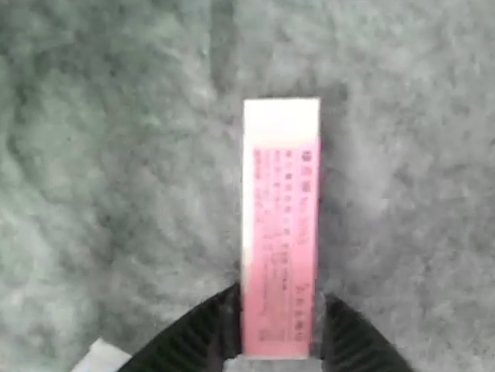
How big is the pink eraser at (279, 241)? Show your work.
Real size: about 6.5 cm
Endpoints: (278, 358), (282, 99)
Apparent size = sqrt((282 - 278)^2 + (358 - 99)^2) = 259 px
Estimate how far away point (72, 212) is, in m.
0.112
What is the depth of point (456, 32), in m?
0.102
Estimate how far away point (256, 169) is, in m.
0.105
